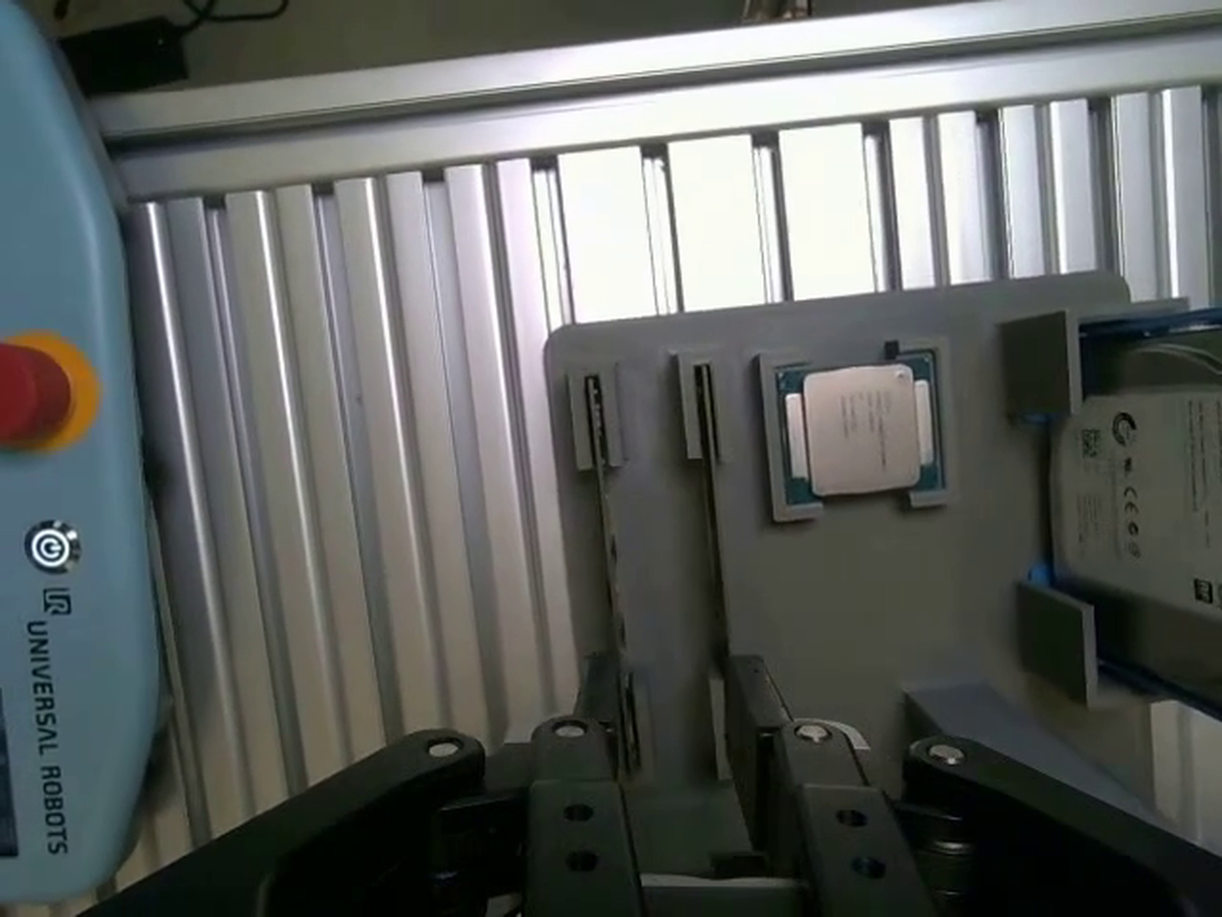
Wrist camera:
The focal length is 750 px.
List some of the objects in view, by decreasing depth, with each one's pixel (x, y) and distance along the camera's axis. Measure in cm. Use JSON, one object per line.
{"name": "black power adapter", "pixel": [142, 54], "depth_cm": 110.3}
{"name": "computer processor chip", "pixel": [862, 430], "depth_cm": 25.3}

